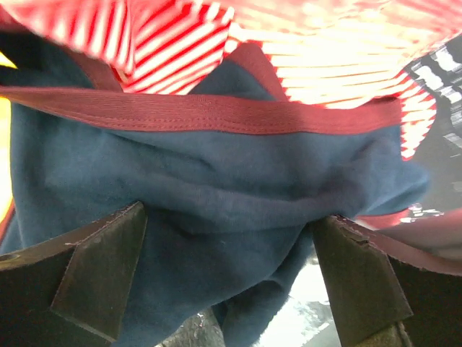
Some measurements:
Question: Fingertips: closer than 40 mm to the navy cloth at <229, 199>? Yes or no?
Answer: yes

